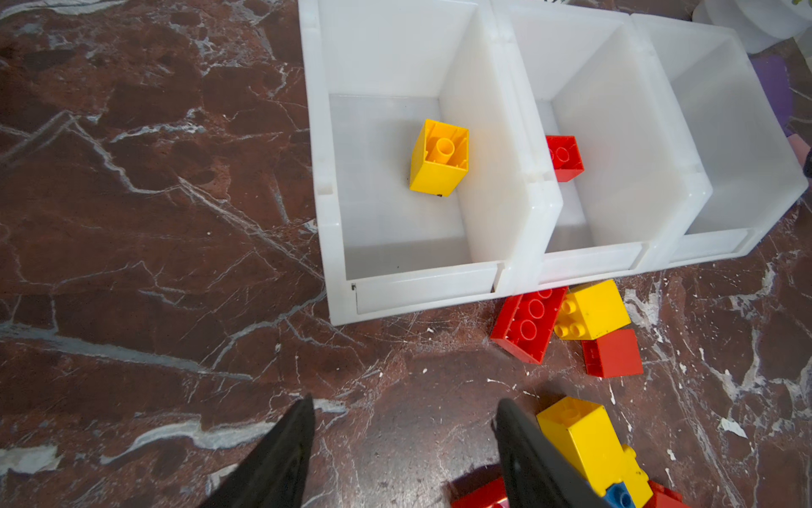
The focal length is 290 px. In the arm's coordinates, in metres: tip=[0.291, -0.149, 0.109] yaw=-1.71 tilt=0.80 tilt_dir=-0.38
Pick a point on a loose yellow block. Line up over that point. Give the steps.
Loose yellow block: at (580, 440)
Spot straight below the gripper: (367, 380)
Offset right in the image ≈ 0.130 m
Offset up in the image ≈ -0.033 m
Image right, in the arm's axes = (cos(yaw), sin(yaw)) = (cos(-1.71), sin(-1.71)) = (-0.139, -0.990)
Image up, in the arm's axes = (-sin(yaw), cos(yaw)) = (0.990, -0.139)
Move = offset right · image right + offset up · image up = 0.130 · (-0.139, -0.990) + (-0.033) · (0.990, -0.139) = (-0.051, -0.124) m
Goal = tip + move = (0.291, -0.149) + (-0.051, -0.124) = (0.240, -0.273) m
Distance to move = √((-0.051)² + (-0.124)²) = 0.134 m
Lined up before moving (within 0.02 m)? 0.134 ≥ 0.02, so no
